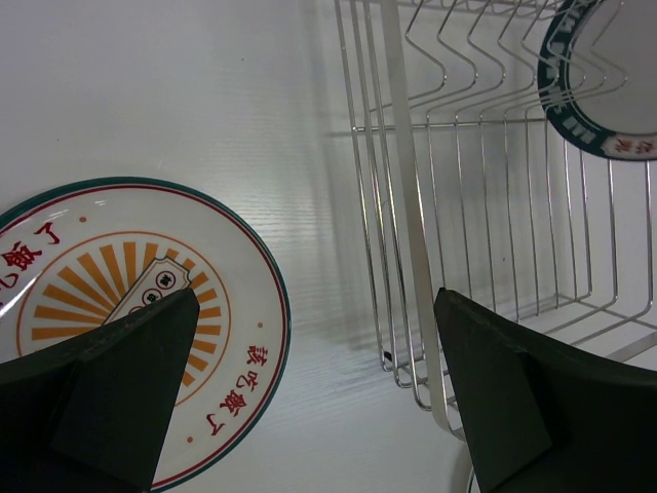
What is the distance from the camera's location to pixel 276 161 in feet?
0.990

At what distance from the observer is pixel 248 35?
0.288 m

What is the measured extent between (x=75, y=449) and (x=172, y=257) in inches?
7.88

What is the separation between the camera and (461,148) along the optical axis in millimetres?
382

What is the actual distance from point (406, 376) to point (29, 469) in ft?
1.080

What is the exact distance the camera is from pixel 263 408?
28.3 centimetres

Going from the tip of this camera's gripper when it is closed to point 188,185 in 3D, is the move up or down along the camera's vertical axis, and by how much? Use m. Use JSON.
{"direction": "up", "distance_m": 0.061}

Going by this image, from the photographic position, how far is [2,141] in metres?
0.229

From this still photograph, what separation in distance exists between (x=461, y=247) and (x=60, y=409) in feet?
1.177

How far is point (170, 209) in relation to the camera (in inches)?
10.15

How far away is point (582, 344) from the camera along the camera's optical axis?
48.1cm

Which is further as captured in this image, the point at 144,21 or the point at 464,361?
the point at 144,21

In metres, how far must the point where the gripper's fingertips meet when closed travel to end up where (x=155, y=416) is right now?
0.064

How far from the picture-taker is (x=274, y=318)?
11.43 inches

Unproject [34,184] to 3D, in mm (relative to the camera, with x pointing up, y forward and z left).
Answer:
(37, 236, 177)

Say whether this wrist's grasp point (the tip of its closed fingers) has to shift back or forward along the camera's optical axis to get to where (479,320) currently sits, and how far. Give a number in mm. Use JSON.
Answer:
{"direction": "back", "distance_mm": 44}

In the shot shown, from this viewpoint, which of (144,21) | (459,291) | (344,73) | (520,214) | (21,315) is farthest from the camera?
(520,214)

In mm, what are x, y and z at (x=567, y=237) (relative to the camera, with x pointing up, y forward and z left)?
(10, 457, -269)

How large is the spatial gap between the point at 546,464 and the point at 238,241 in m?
0.233

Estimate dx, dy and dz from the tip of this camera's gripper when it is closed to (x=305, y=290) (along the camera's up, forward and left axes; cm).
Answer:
(-1.6, 16.8, 1.4)

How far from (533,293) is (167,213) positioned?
37.7 centimetres

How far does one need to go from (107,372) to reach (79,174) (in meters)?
0.203

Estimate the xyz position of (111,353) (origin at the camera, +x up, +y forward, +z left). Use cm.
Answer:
(-2.4, 9.0, 5.0)

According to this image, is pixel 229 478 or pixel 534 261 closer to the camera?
pixel 229 478

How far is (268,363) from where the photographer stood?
0.289m

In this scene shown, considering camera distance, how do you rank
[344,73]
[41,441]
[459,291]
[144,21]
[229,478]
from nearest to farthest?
[41,441]
[144,21]
[229,478]
[344,73]
[459,291]
